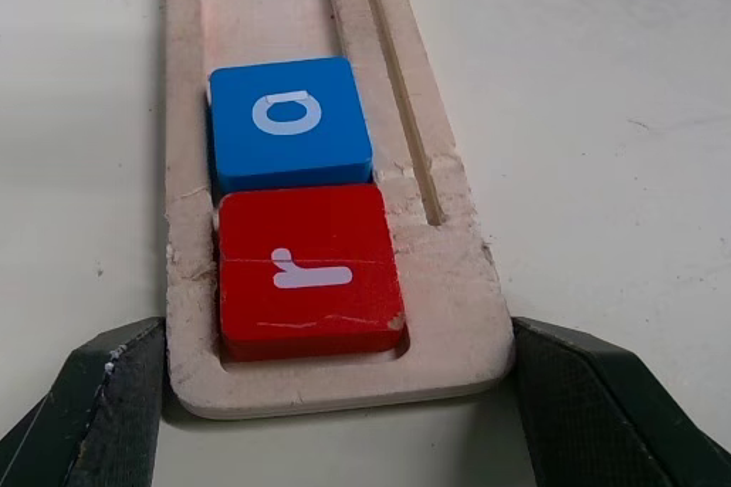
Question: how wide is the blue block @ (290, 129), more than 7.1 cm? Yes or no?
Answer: No.

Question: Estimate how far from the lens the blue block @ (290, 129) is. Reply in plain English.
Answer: The distance from the camera to the blue block @ (290, 129) is 10.7 cm.

